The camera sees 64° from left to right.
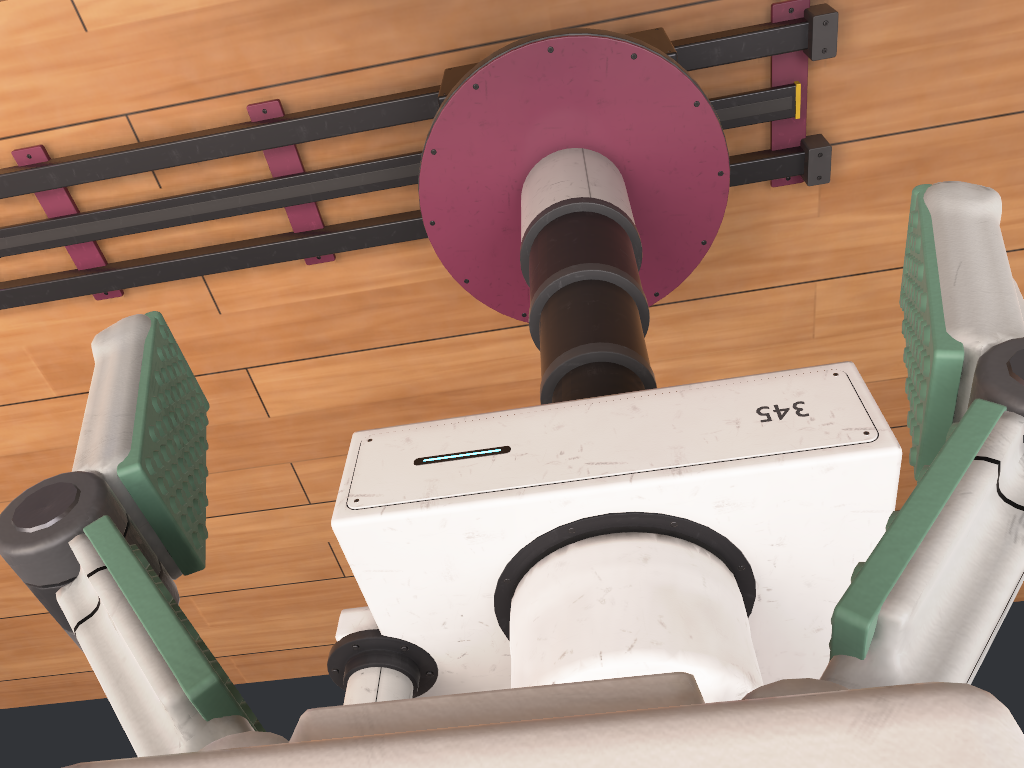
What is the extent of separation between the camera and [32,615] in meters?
2.286

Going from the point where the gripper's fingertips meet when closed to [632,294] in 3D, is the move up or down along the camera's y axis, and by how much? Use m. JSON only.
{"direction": "up", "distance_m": 0.088}

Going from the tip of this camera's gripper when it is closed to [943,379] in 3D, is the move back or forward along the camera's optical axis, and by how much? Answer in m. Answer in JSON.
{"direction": "back", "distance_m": 0.050}

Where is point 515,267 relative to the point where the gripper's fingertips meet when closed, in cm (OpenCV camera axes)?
(0.3, -17.2, 115.8)

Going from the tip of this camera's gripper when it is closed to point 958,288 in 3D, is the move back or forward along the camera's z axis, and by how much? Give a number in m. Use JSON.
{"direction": "back", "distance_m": 0.043}

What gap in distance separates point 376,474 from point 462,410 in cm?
124.2

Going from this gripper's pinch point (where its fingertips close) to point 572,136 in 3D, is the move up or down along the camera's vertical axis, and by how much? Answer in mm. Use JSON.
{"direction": "up", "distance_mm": 344}

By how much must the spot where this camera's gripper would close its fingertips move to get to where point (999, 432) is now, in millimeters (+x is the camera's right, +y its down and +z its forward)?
(53, 21, -64)

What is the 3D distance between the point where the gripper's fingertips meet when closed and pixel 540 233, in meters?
0.920

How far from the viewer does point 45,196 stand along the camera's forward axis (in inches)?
59.55

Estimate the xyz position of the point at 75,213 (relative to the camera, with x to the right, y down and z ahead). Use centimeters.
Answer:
(-81.9, -32.0, 152.9)

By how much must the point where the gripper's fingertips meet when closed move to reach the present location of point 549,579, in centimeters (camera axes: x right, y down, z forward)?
(2.2, 14.6, 38.8)

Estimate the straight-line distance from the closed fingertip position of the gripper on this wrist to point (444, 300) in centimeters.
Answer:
151.3

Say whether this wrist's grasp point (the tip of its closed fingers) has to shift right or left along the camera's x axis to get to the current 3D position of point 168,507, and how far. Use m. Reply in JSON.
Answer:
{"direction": "left", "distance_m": 0.056}

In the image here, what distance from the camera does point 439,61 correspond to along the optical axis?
1373mm

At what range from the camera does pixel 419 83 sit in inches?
54.94

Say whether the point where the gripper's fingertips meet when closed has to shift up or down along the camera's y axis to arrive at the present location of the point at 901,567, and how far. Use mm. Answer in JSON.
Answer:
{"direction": "down", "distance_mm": 34}

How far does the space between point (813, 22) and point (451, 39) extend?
1.893ft

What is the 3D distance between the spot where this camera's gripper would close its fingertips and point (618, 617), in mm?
380

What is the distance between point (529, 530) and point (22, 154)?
1.369 metres
